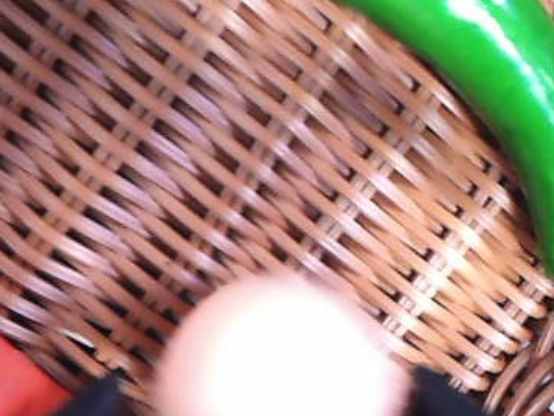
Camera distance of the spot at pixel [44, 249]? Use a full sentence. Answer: The camera is separated from the spot at pixel [44, 249] by 14.0 cm.
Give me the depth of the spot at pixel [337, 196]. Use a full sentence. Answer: The depth of the spot at pixel [337, 196] is 14.3 cm.
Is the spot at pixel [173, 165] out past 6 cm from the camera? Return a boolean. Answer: true
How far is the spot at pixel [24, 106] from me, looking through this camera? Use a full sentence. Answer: The camera is separated from the spot at pixel [24, 106] by 13.5 cm.
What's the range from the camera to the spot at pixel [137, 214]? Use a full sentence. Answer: Seen from the camera, the spot at pixel [137, 214] lies at a depth of 14.1 cm.
